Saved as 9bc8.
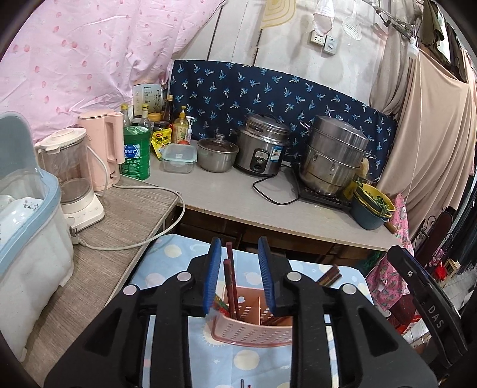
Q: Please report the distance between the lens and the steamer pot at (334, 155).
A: In this image, the depth of the steamer pot at (334, 155) is roughly 65.9cm.
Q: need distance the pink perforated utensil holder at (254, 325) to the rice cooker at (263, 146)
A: In the real scene, the pink perforated utensil holder at (254, 325) and the rice cooker at (263, 146) are separated by 68.7cm, point to point.
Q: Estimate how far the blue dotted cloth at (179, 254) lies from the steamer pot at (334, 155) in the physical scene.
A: Between the steamer pot at (334, 155) and the blue dotted cloth at (179, 254), the distance is 65.9cm.
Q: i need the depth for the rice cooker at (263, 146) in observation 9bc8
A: From where the picture was taken, the rice cooker at (263, 146) in observation 9bc8 is about 76.9cm away.
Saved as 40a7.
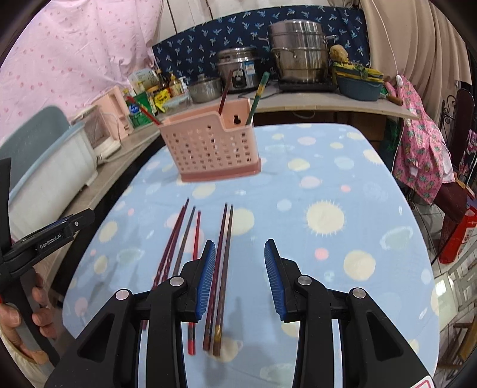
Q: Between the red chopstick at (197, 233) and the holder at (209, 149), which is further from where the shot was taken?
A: Measured from the camera, the farther of the holder at (209, 149) and the red chopstick at (197, 233) is the holder.
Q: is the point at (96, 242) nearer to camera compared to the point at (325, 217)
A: no
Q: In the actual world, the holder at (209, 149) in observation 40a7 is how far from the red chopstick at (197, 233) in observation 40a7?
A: The estimated distance from the red chopstick at (197, 233) in observation 40a7 to the holder at (209, 149) in observation 40a7 is 16.1cm.
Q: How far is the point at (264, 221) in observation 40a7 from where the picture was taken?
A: The point at (264, 221) in observation 40a7 has a depth from the camera of 28.4cm.
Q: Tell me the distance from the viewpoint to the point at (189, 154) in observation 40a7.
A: The point at (189, 154) in observation 40a7 sits 36.1cm from the camera.
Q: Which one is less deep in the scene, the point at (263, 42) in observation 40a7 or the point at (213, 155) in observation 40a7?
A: Between the point at (263, 42) in observation 40a7 and the point at (213, 155) in observation 40a7, the one that comes first in depth is the point at (213, 155) in observation 40a7.
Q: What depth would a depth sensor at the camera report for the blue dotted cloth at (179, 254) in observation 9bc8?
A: The camera is separated from the blue dotted cloth at (179, 254) in observation 9bc8 by 44.7cm.
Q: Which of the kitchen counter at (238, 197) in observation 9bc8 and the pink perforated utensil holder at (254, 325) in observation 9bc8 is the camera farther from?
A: Comparing the pink perforated utensil holder at (254, 325) in observation 9bc8 and the kitchen counter at (238, 197) in observation 9bc8, the more distant object is the kitchen counter.
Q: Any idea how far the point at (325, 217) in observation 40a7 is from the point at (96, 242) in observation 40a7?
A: The distance of the point at (325, 217) in observation 40a7 from the point at (96, 242) in observation 40a7 is about 48.5cm.
